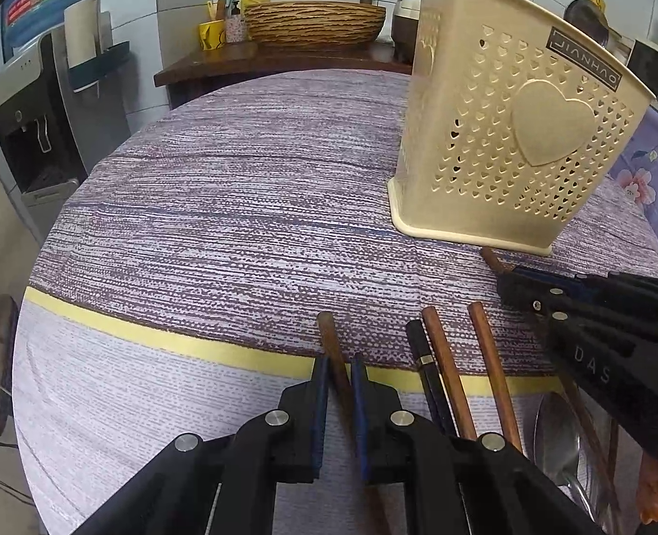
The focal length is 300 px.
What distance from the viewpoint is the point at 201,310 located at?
14.1cm

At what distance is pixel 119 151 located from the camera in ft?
0.807

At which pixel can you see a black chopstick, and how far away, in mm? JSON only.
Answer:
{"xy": [418, 344], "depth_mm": 130}

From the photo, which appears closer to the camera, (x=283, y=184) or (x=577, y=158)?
(x=577, y=158)

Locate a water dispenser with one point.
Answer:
(36, 124)

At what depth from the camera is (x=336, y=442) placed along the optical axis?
4.18 inches

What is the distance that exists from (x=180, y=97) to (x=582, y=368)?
933mm

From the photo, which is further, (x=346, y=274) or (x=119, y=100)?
(x=119, y=100)

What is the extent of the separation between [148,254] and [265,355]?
10.5cm

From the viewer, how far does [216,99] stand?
0.330 meters

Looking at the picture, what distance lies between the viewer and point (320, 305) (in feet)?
0.483

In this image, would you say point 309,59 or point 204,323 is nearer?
point 204,323

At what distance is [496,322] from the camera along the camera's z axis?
0.476ft

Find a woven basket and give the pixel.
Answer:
[315,20]

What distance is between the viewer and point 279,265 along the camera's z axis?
162 mm

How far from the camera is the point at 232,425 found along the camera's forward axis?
10.7 cm

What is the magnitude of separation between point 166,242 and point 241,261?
0.188 ft

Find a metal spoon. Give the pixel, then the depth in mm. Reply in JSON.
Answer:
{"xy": [554, 440], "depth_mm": 91}

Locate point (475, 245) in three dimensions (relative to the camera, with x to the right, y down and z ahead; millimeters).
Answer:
(98, -16, 182)

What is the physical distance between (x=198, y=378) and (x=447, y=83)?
0.174 meters

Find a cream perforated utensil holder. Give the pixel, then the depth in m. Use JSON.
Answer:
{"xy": [506, 148], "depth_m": 0.124}

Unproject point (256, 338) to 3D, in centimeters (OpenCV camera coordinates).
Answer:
(-3.4, 3.3, 13.4)
